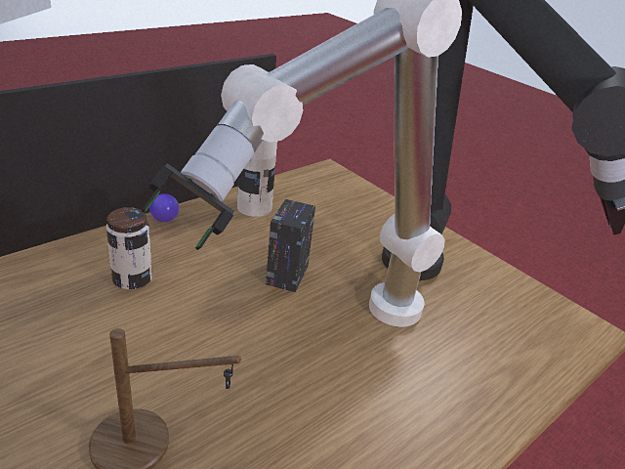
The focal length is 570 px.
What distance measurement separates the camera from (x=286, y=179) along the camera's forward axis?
1569mm

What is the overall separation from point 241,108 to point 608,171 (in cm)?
59.9

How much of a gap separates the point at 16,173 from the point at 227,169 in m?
0.917

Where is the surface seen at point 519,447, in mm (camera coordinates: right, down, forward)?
(330, 339, 903)

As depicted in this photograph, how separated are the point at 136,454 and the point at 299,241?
0.474m

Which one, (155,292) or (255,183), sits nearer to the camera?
(155,292)

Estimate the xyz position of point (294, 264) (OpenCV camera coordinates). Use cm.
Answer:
(-3.6, 5.9, 112.7)

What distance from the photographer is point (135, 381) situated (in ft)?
3.051

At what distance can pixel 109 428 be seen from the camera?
2.741 ft

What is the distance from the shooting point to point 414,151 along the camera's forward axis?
0.891 m

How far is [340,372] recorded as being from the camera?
994 mm

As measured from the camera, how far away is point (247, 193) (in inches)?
53.50

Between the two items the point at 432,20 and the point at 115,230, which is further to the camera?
the point at 115,230

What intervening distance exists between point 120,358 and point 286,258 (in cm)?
46.0

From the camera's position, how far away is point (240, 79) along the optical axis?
30.71 inches

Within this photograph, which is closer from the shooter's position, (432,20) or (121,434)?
(432,20)

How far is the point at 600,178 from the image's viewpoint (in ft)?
3.086
